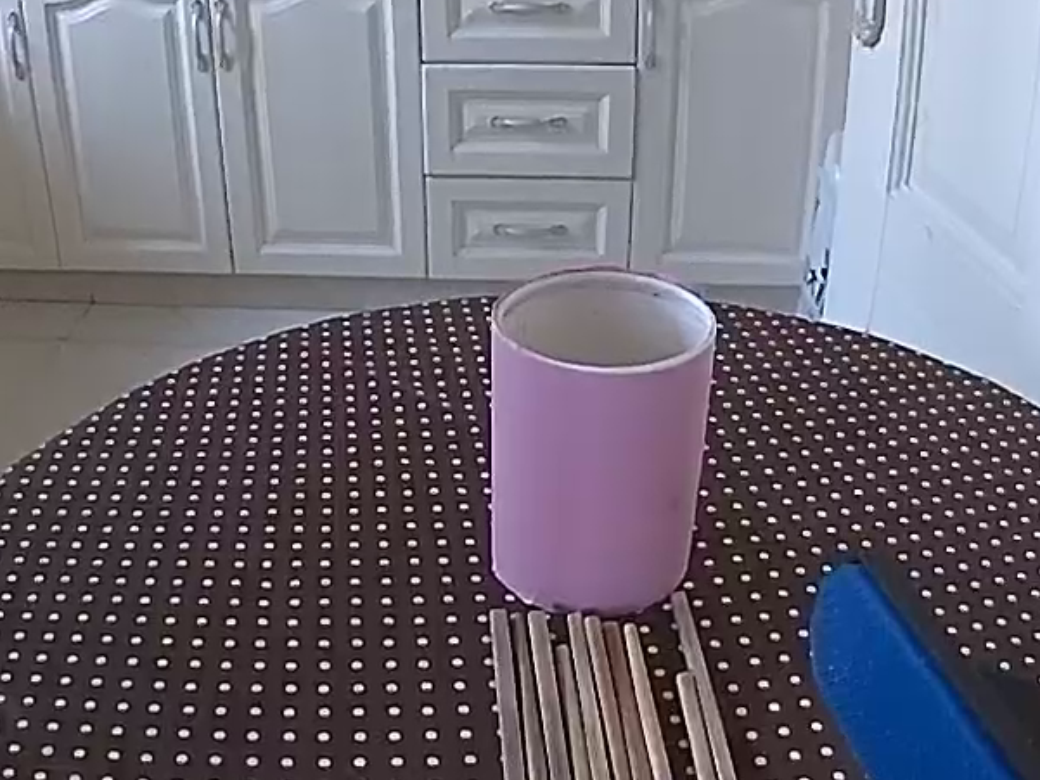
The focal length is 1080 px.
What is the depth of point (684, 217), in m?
2.019
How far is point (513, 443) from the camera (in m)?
0.380
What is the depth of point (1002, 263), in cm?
72.2
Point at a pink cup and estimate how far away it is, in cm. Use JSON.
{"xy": [564, 517], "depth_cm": 37.3}
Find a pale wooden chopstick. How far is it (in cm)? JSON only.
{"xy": [507, 704], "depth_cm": 34.2}
